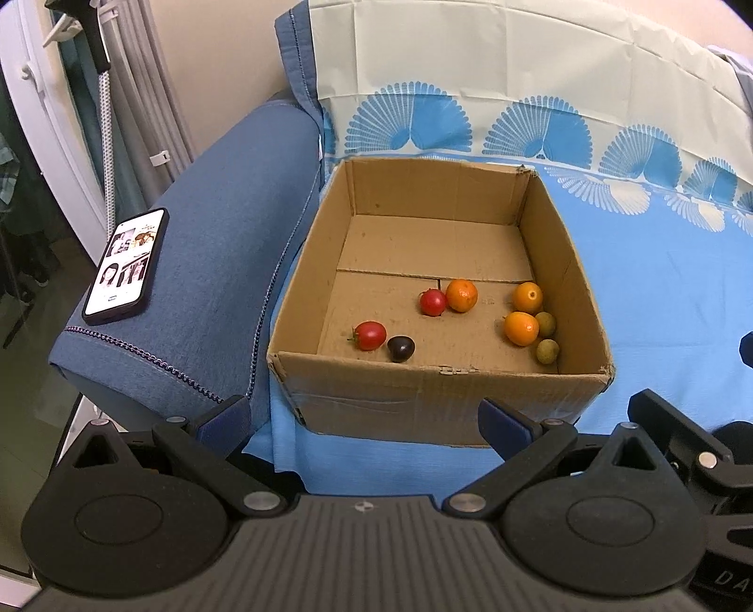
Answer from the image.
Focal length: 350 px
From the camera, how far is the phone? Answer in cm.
26.7
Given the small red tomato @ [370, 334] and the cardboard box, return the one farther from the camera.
cardboard box
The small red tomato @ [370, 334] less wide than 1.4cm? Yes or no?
No.
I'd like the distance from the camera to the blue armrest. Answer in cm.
40.4
